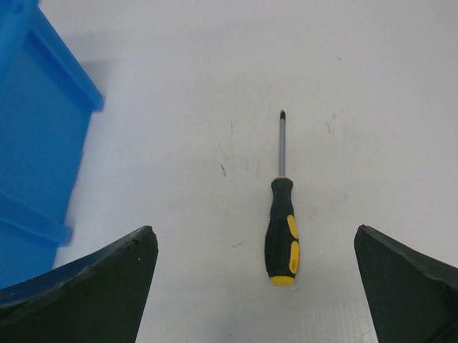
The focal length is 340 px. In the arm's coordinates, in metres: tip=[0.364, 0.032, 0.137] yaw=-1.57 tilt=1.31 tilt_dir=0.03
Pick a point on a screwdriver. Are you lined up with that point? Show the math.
Screwdriver: at (281, 240)
Spot straight below the gripper: (272, 276)
Gap right in the picture ≈ 0.006 m
Gap up in the picture ≈ 0.025 m
Picture right, in the arm's axes = (cos(yaw), sin(yaw)) = (cos(-1.57), sin(-1.57)) = (0.001, -1.000)
Picture up, in the arm's axes = (-sin(yaw), cos(yaw)) = (1.000, 0.001)
Move = gap right · picture right + gap up · picture up = 0.006 · (0.001, -1.000) + 0.025 · (1.000, 0.001) = (0.025, -0.006) m
New position = tip + move = (0.364, 0.032) + (0.025, -0.006) = (0.389, 0.026) m
Distance to move = √(0.025² + (-0.006)²) = 0.026 m
Lined up (within 0.02 m)? 0.026 ≥ 0.02, so no
